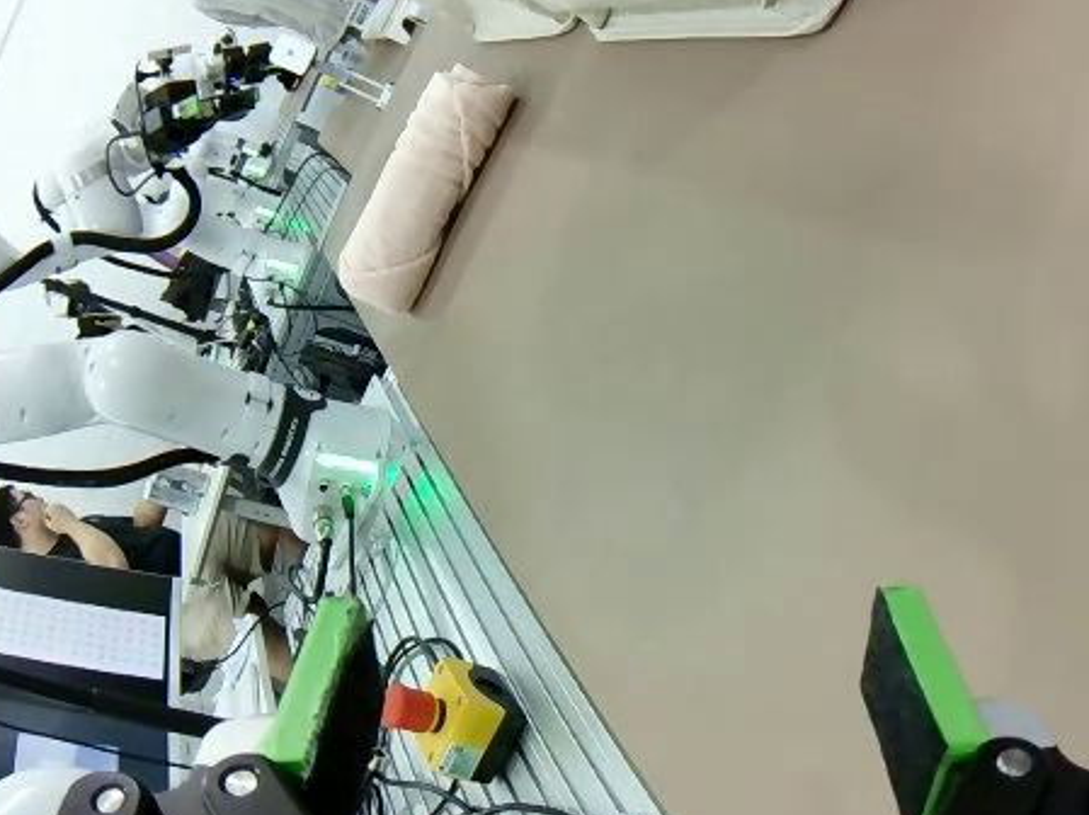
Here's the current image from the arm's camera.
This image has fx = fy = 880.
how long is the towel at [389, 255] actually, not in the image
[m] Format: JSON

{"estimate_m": 0.213}

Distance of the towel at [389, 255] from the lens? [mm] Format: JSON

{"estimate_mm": 710}

